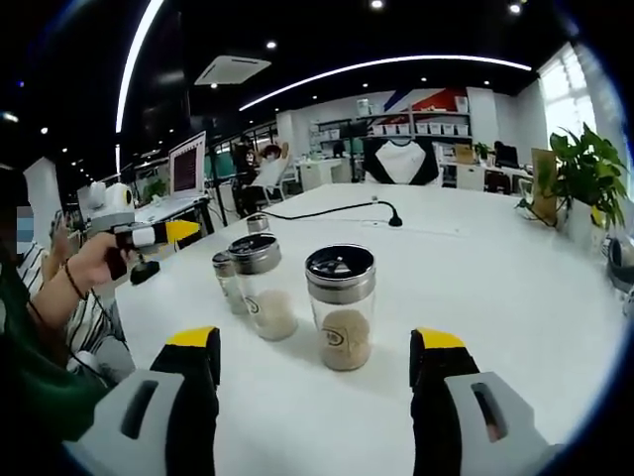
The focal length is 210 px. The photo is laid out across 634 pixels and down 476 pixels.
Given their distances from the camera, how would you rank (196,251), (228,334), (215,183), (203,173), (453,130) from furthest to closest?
(453,130)
(215,183)
(203,173)
(196,251)
(228,334)

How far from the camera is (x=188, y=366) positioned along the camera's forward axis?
64 mm

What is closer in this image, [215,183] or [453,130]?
[215,183]

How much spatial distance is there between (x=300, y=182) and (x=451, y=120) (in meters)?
3.660

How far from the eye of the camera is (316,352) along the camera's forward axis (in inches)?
8.21

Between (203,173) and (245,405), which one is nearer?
(245,405)

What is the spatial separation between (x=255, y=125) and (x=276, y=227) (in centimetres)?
620.7

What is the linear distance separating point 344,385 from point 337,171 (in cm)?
397.6

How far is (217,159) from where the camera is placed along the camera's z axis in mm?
1684

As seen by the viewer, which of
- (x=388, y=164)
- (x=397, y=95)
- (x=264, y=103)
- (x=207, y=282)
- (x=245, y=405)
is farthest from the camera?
(x=264, y=103)

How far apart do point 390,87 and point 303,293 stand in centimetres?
560.6

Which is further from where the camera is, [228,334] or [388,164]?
[388,164]

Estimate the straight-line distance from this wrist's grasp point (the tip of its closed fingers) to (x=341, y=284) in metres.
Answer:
0.027

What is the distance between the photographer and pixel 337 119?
5.003 meters

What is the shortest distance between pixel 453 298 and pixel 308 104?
20.266ft

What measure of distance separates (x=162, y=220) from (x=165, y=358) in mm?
623

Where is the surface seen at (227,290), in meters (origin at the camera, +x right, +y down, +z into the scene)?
(-0.120, 0.073, 0.264)

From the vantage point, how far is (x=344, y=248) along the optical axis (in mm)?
171

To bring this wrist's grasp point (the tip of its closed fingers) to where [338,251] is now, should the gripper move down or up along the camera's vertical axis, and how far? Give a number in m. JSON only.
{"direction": "up", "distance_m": 0.044}

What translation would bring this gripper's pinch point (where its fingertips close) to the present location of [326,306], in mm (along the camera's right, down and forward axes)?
(-3, -4, 21)

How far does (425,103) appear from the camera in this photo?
3666 mm

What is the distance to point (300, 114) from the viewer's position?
539.9 cm

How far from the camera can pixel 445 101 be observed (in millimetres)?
3333

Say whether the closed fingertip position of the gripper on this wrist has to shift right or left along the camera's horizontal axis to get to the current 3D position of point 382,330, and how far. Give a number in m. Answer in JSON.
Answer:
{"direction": "right", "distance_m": 0.070}

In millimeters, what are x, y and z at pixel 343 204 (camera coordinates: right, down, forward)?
(104, -119, 754)

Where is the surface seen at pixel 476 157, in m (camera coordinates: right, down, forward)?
(2.160, -1.067, 2.010)

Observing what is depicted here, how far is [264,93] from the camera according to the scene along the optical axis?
12.559 feet
